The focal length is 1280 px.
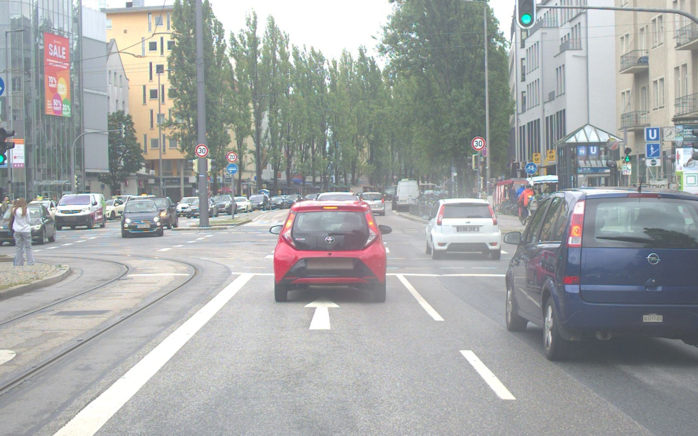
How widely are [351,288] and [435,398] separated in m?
8.16

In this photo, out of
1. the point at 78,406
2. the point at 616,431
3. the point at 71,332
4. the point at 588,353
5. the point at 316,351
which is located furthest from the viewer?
the point at 71,332

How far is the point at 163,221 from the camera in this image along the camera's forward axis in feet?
167

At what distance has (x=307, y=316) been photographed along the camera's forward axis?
1600 centimetres

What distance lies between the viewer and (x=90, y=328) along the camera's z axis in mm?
14651

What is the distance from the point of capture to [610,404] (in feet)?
30.6

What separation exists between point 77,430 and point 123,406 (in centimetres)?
92

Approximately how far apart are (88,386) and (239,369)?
5.03 ft

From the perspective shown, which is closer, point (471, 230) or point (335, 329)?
point (335, 329)

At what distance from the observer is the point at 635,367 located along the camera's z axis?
11.4 meters

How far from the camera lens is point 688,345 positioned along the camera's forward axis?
1140 cm

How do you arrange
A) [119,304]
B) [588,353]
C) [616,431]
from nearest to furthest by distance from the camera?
[616,431] → [588,353] → [119,304]

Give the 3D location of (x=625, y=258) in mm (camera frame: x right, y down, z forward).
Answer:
(2351, 342, 10878)

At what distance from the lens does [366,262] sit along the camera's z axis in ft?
57.3

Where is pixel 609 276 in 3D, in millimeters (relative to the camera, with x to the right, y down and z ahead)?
(2211, 494, 10845)

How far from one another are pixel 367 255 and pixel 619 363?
6165 millimetres

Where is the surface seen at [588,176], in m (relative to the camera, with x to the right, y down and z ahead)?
(10.12, -1.73, 54.08)

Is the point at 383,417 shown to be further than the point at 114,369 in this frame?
No

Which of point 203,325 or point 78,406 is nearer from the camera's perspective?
point 78,406

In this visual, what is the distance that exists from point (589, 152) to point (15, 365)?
147 ft

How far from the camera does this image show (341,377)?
10614 millimetres

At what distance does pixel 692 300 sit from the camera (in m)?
10.8

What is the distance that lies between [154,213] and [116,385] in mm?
41025
